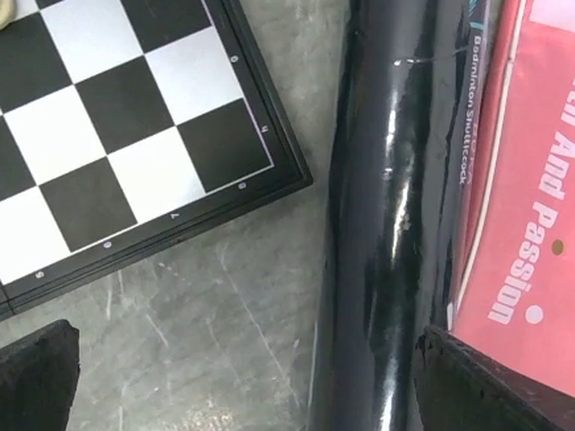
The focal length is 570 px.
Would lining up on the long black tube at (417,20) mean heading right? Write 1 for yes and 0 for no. 1
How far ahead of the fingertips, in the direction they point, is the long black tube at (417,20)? Still 15 cm.
